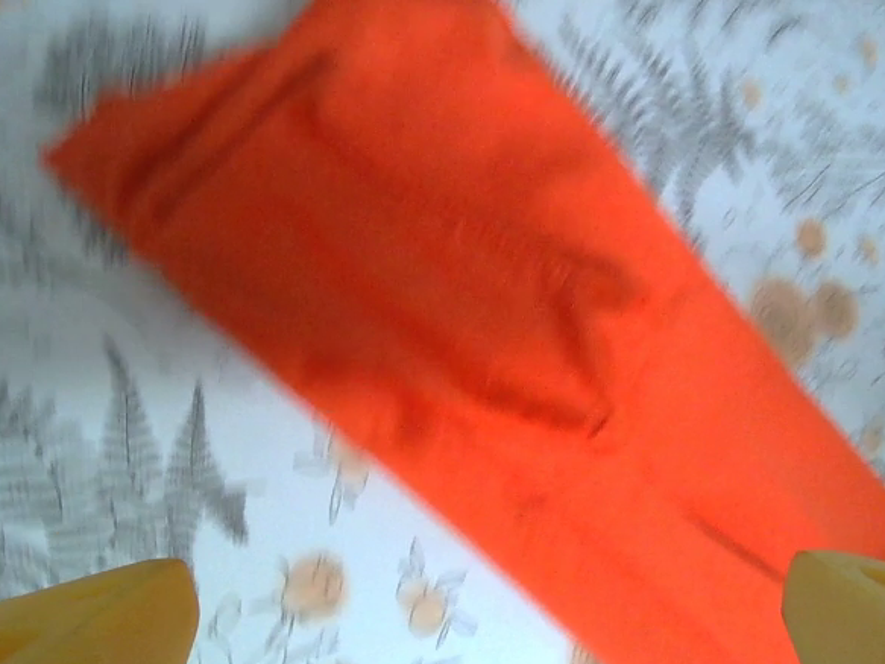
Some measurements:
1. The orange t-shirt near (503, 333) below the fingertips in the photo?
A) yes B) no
B
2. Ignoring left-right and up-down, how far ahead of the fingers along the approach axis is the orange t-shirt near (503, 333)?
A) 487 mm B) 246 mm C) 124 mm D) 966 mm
C
